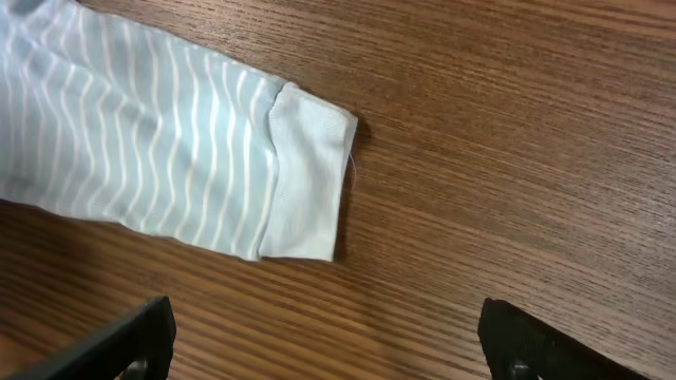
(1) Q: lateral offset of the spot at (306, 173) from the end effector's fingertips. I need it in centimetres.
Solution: Maybe 1.3 cm left.
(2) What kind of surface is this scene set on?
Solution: A brown wood-grain surface
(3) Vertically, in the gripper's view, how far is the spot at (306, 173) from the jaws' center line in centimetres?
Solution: Shift 1.5 cm up to line up.
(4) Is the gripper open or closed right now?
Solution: The gripper is open, with its two black fingers wide apart.
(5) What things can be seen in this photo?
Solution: A striped light-blue cloth, a brown wood-grain surface and two black gripper fingers
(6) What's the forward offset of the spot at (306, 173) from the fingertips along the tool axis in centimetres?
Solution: Something like 6.7 cm.
